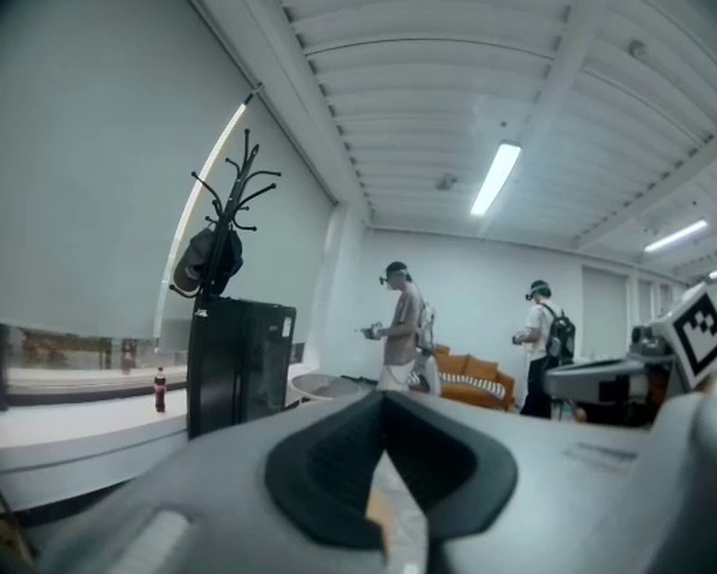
The z-distance from the camera to point (496, 267) is 2.8 m.
Point (503, 314) has a depth from the camera of 2.6 m.
Seen from the camera, point (375, 280) lies at a depth of 3.2 m.
The distance from point (303, 347) to point (412, 240) is 2.3 m.
From the lens, point (467, 347) is about 2.7 m away.
